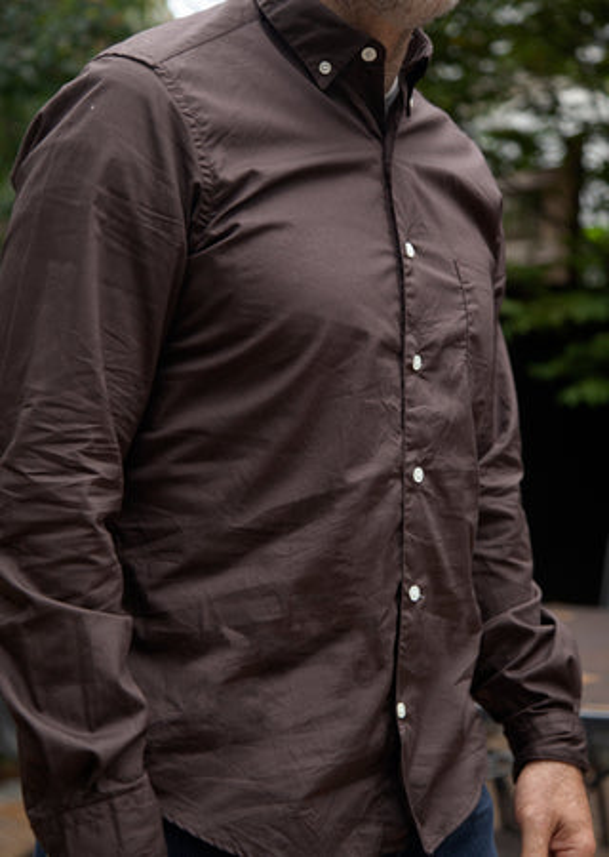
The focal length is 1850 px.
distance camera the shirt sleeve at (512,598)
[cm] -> 158 cm
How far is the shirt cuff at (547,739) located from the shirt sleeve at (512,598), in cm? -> 12 cm
